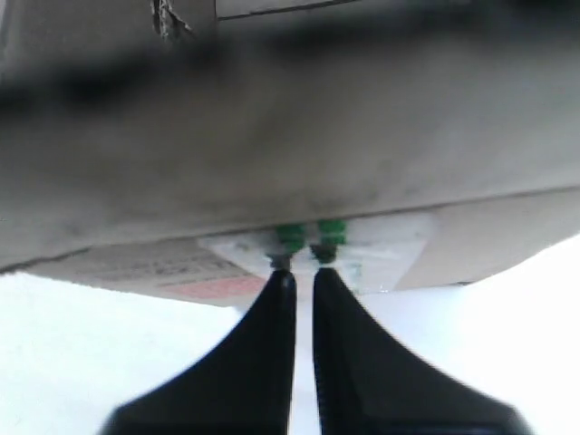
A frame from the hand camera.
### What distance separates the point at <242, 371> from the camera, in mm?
Roughly 68 mm.

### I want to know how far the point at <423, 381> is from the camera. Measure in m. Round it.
I'd estimate 0.07 m.

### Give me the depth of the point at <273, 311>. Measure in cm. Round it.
About 9 cm.

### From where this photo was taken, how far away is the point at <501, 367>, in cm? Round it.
The camera is 24 cm from the point at <501, 367>.

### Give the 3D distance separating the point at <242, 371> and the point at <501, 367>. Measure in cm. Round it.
I get 22 cm.

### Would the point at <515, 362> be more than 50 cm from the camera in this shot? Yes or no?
No.

